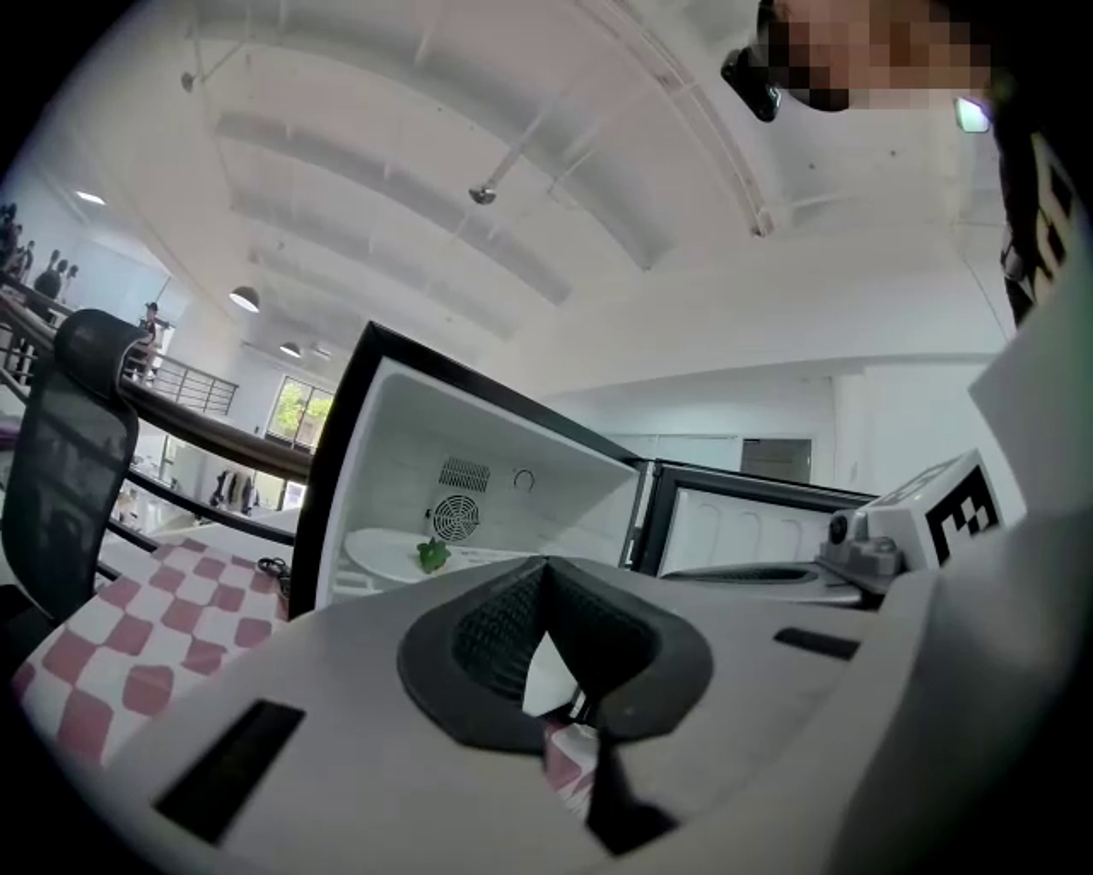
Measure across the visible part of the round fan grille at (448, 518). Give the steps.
Real span ≈ 7.4 cm
Edges: (432, 518), (477, 518)
Span in pixels = 477 - 432 = 45 px
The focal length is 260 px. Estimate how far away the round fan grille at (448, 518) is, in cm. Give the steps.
Depth = focal length · real span / span in pixels = 260 · 7.4 / 45 = 42.8 cm
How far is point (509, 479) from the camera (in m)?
0.477
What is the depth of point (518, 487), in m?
0.489
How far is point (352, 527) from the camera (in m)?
0.312
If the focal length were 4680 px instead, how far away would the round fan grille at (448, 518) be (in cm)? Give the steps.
Depth = focal length · real span / span in pixels = 4680 · 7.4 / 45 = 769.6 cm
